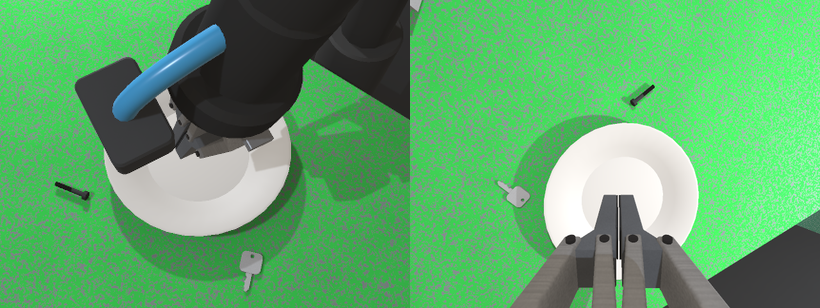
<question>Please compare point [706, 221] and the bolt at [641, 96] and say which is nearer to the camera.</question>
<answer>bolt at [641, 96]</answer>
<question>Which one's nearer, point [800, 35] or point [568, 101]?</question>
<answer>point [568, 101]</answer>
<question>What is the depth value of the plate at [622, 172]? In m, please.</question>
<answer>0.238</answer>
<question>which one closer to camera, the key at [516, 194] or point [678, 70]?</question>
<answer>key at [516, 194]</answer>
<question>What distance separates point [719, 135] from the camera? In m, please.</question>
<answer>0.267</answer>
